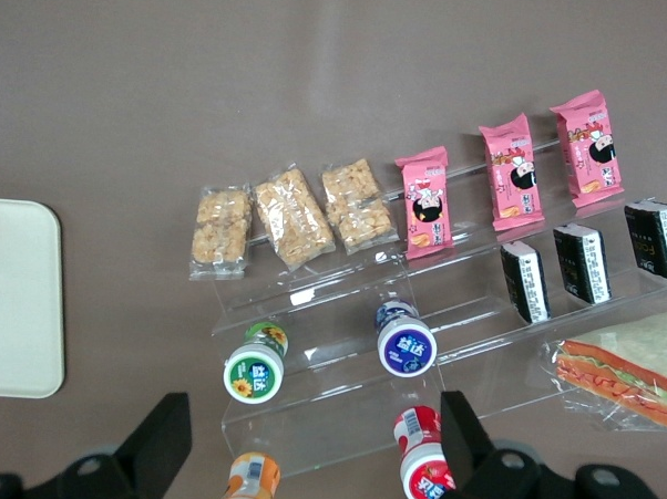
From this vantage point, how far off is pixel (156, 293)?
56.9 cm.
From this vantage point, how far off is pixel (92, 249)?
56.0 cm.
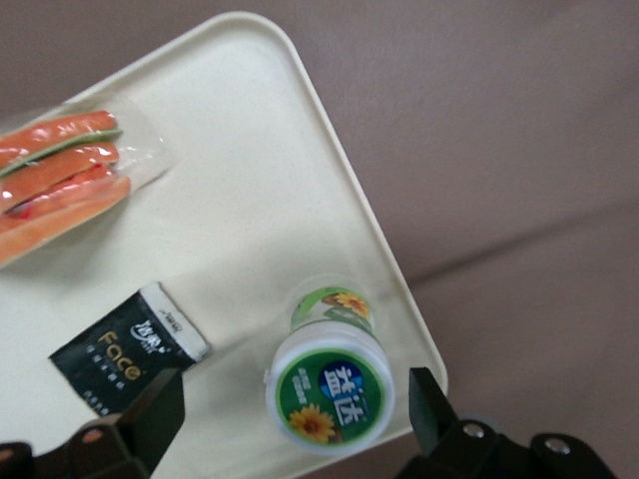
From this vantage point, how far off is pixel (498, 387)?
24.3 cm.
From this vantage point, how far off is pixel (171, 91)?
22.3 cm.
